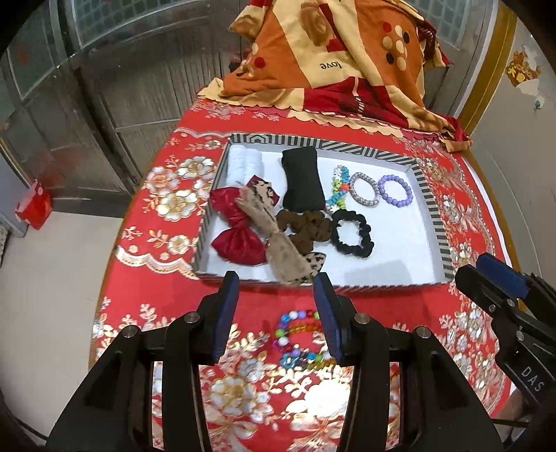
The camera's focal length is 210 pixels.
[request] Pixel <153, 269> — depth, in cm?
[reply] around 23.9 centimetres
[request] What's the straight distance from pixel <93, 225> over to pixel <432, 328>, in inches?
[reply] around 72.6 inches
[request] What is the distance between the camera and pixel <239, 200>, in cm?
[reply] around 23.3 centimetres
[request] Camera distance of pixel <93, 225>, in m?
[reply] around 1.172 metres
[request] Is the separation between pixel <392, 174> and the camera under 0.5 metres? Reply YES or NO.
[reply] YES
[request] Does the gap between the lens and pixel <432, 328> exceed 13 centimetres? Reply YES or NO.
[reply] YES
